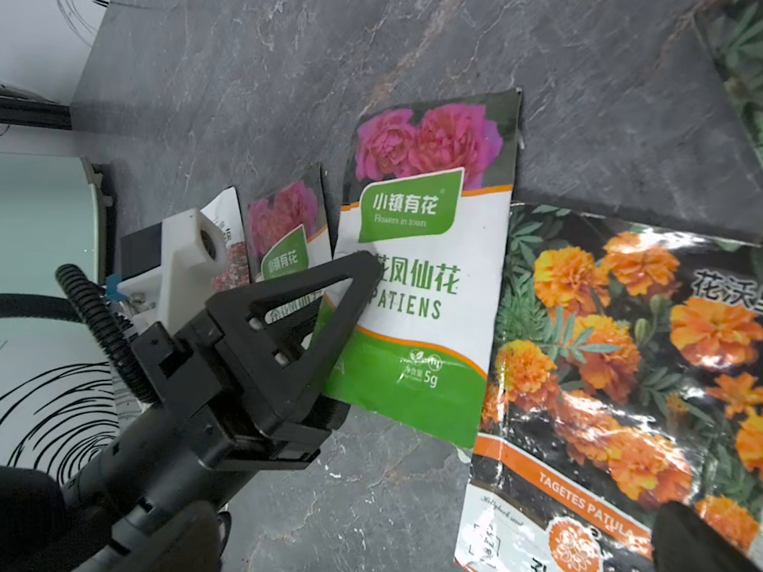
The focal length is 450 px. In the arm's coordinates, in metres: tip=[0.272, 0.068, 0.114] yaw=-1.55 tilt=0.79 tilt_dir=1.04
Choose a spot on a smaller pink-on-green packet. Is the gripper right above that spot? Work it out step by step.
Smaller pink-on-green packet: at (290, 236)
Going straight down, the gripper lands at: (617, 389)
Offset right in the image ≈ -0.225 m
Offset up in the image ≈ 0.052 m
Image right, in the arm's axes = (cos(yaw), sin(yaw)) = (cos(-1.55), sin(-1.55)) = (0.021, -1.000)
Image up, in the arm's axes = (-sin(yaw), cos(yaw)) = (1.000, 0.021)
Move = offset right · image right + offset up · image up = -0.225 · (0.021, -1.000) + 0.052 · (1.000, 0.021) = (0.047, 0.226) m
Target = tip + move = (0.272, 0.068) + (0.047, 0.226) = (0.319, 0.294) m
Distance to move = √(0.047² + 0.226²) = 0.231 m
Lined up (within 0.02 m)? 0.231 ≥ 0.02, so no
